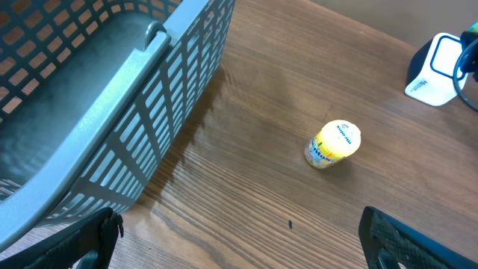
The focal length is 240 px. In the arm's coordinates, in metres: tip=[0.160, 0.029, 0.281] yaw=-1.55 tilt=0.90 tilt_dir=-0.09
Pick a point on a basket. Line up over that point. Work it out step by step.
Basket: at (110, 62)
Spot straight below the gripper: (211, 239)
Gap right in the image ≈ -0.199 m
Gap up in the image ≈ 0.291 m
Image right, in the arm's axes = (cos(yaw), sin(yaw)) = (cos(-1.55), sin(-1.55)) = (0.021, -1.000)
Image up, in the arm's axes = (-sin(yaw), cos(yaw)) = (1.000, 0.021)
Move = gap right × image right + gap up × image up = -0.199 × (0.021, -1.000) + 0.291 × (1.000, 0.021) = (0.287, 0.205) m
New position = tip + move = (0.160, 0.029) + (0.287, 0.205) = (0.447, 0.234) m
Length of the move = √(0.287² + 0.205²) = 0.353 m
Lined up before moving (within 0.02 m)? 0.353 ≥ 0.02, so no
